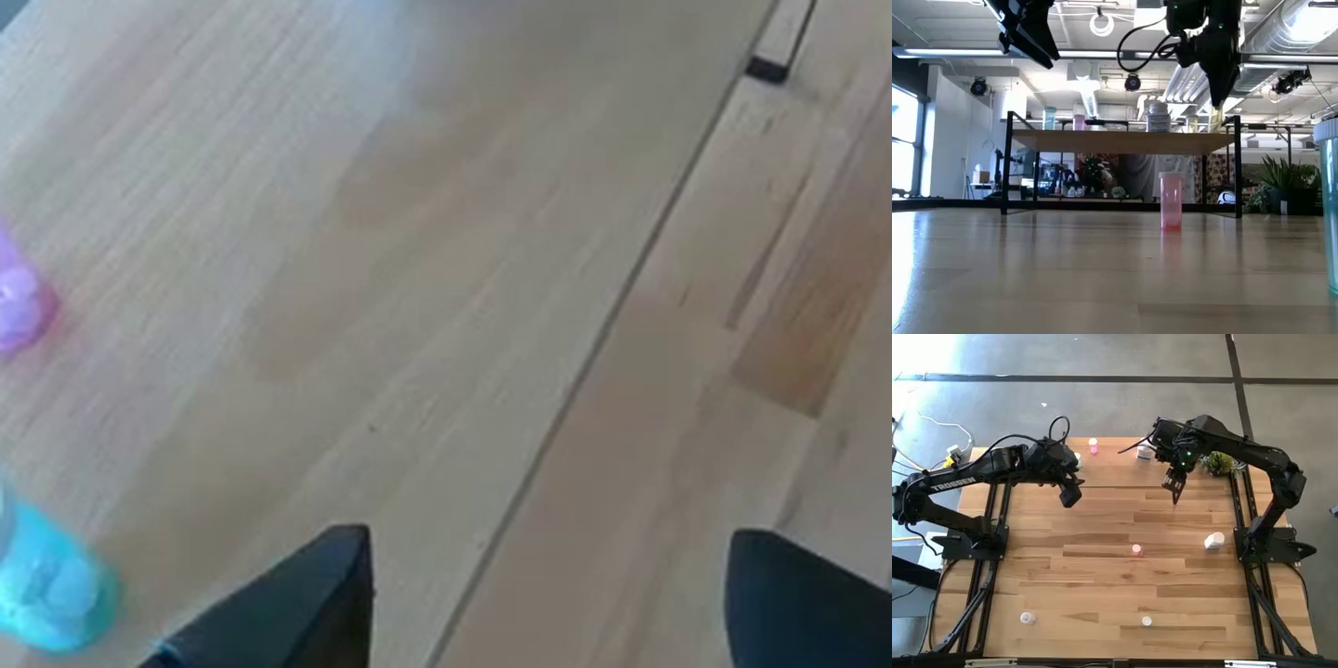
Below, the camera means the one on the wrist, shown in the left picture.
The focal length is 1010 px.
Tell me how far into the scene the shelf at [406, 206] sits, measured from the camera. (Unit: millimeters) It's roughly 263 mm from the lens.
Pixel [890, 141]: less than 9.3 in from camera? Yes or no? No
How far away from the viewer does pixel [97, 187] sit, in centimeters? 27.1 cm from the camera.
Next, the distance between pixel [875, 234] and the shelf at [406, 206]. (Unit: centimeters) It comes to 24.8 cm.
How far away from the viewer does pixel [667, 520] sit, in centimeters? 37.1 cm.
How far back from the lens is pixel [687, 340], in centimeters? Around 40.4 cm.
